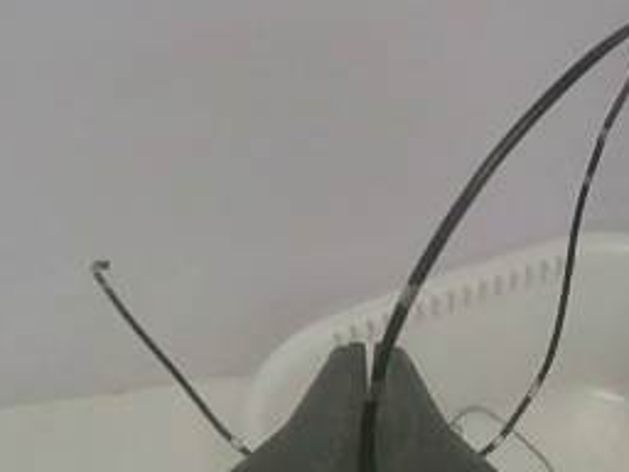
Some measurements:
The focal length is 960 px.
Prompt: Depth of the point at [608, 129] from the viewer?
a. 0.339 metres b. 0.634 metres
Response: b.

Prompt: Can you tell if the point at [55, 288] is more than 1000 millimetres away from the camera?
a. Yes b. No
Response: b.

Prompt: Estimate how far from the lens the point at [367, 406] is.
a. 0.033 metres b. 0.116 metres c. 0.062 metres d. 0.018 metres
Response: b.

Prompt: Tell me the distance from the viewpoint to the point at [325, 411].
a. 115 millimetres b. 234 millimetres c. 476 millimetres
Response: a.

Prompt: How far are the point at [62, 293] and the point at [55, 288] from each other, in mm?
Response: 8 millimetres

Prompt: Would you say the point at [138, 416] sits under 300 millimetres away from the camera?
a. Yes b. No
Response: b.

